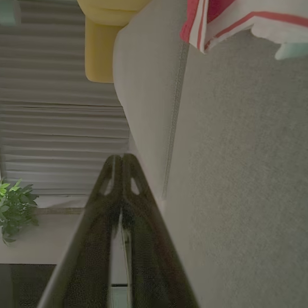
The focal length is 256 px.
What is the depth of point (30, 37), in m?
3.344
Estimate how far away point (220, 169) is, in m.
0.241
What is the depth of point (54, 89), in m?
3.619
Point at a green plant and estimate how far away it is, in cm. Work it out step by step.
Pixel: (9, 210)
Edge pixels: (11, 242), (12, 184)
Apparent size = √((12 - 11)² + (242 - 184)²) = 58 px
Real size ≈ 76.5 cm
Distance = focal length × real size / apparent size = 256 × 76.5 / 58 = 337.7 cm
